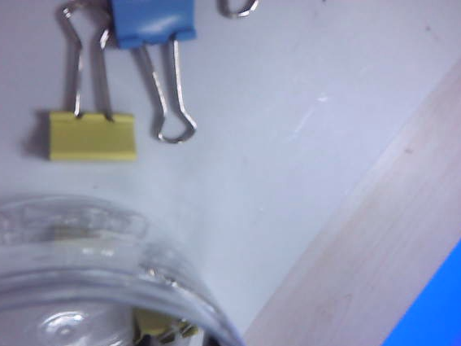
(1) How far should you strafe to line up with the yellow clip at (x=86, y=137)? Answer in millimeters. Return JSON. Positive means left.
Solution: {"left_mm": 32}
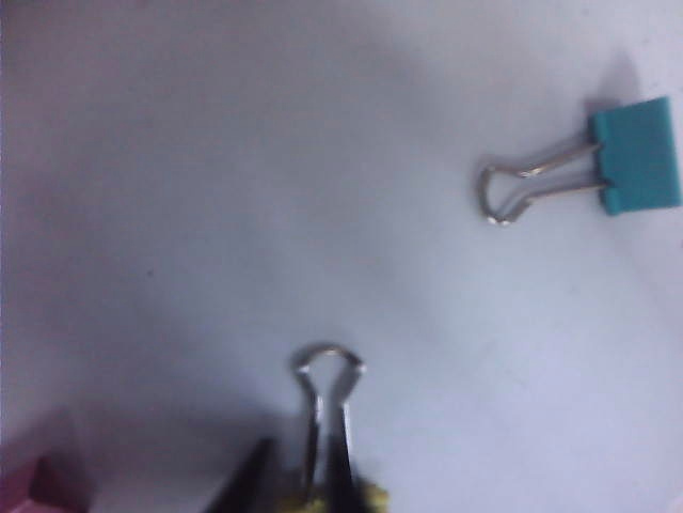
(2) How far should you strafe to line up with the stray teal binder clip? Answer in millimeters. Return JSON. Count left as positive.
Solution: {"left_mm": -74}
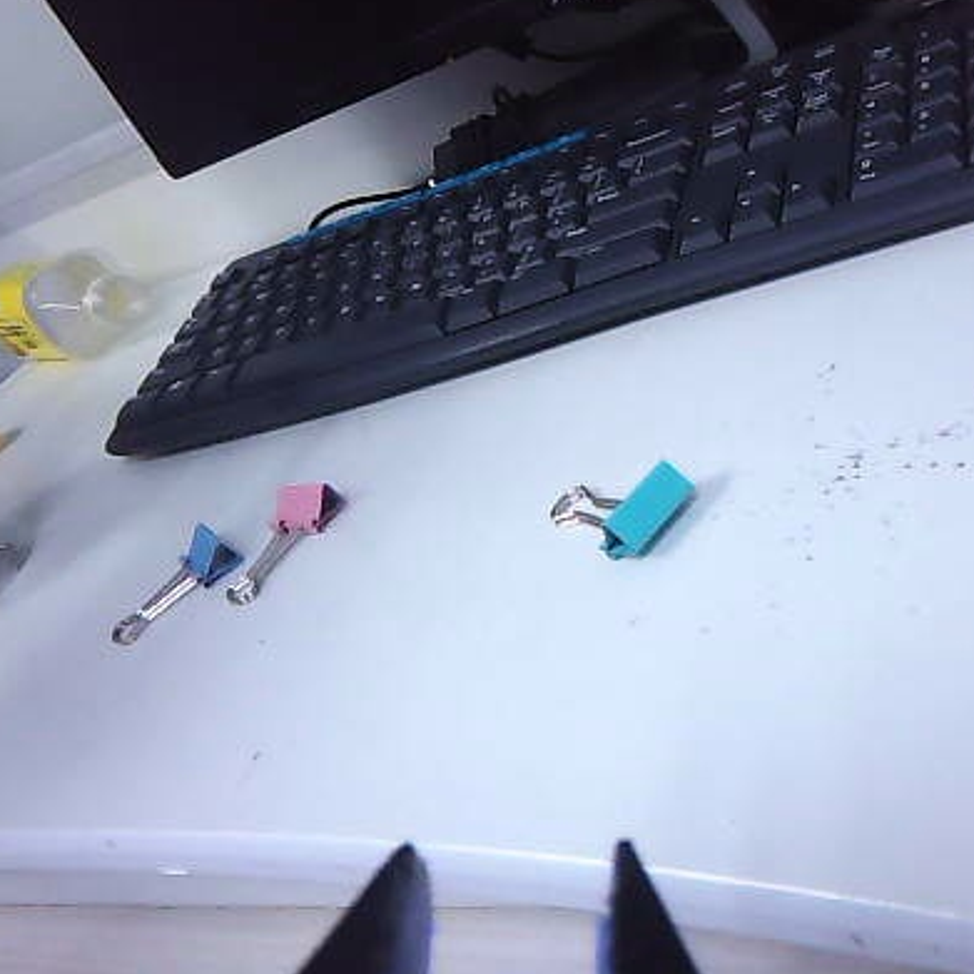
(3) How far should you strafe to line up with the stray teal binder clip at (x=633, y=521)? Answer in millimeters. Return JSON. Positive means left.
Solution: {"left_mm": -6}
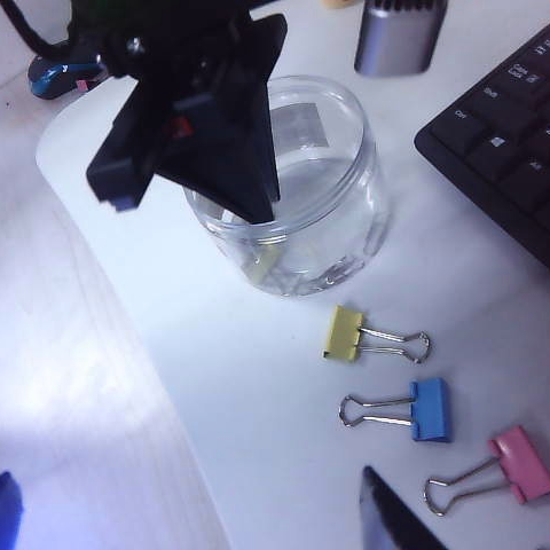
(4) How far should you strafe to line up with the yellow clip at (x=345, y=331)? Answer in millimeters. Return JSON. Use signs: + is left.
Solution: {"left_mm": -58}
